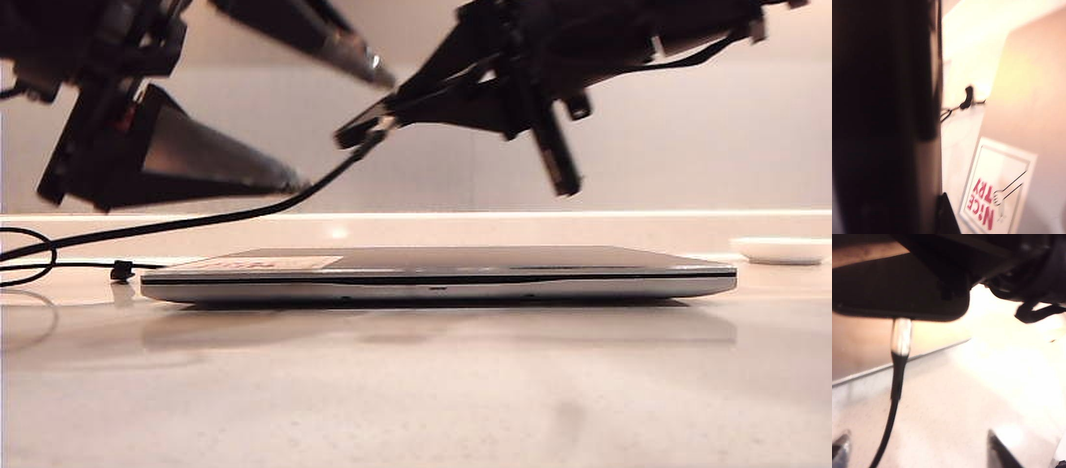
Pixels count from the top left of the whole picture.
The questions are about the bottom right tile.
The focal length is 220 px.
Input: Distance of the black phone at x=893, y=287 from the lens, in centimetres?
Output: 10.5 cm
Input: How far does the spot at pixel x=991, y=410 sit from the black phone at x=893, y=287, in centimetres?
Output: 23.2 cm
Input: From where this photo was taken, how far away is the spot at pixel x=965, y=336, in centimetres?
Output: 29.8 cm
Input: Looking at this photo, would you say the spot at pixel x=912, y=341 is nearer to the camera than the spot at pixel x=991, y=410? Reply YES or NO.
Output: YES
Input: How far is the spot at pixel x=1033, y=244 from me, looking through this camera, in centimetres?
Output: 11.2 cm
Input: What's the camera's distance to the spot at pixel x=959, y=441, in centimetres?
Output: 23.2 cm
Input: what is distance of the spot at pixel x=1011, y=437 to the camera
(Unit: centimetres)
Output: 29.1 cm
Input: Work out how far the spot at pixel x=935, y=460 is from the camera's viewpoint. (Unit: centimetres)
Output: 20.3 cm
